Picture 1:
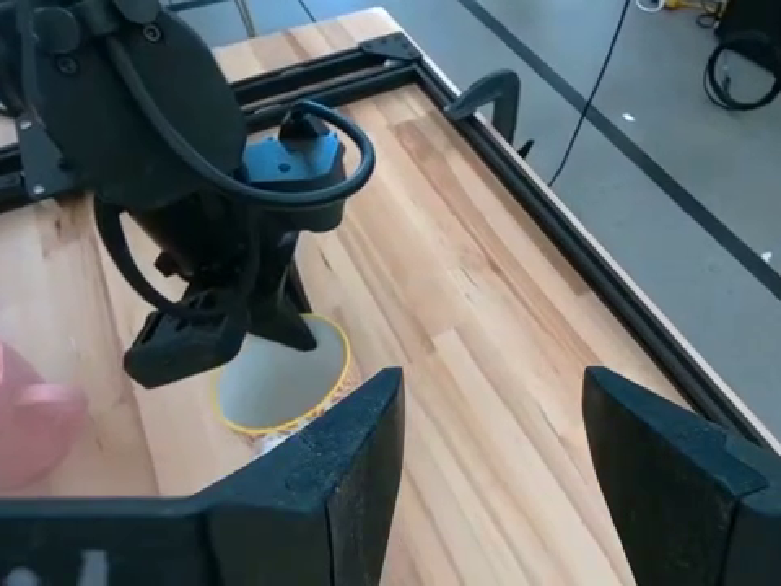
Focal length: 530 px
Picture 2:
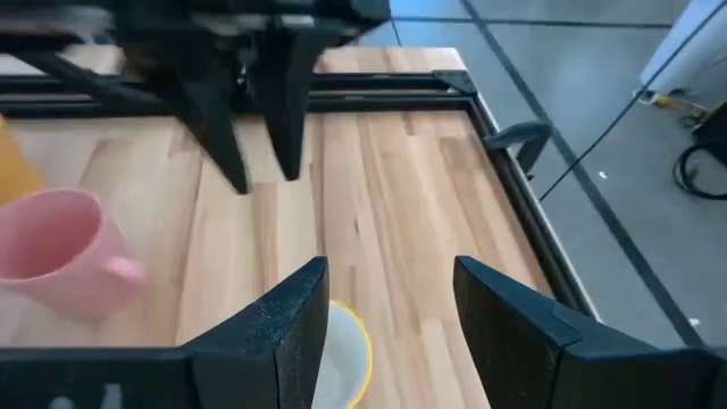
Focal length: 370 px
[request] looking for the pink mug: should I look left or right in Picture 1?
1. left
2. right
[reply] 1
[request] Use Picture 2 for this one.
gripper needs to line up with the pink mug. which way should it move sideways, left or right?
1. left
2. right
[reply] 1
